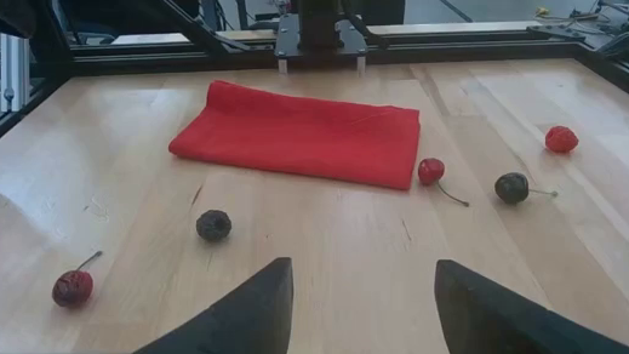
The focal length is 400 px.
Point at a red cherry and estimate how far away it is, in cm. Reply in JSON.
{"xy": [72, 291], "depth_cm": 24.0}
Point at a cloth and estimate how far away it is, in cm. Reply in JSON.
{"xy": [257, 129], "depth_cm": 39.5}
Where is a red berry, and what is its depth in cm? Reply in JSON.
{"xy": [562, 141], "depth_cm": 36.9}
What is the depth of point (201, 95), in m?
0.496
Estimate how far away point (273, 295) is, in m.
0.084
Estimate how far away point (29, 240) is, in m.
0.296
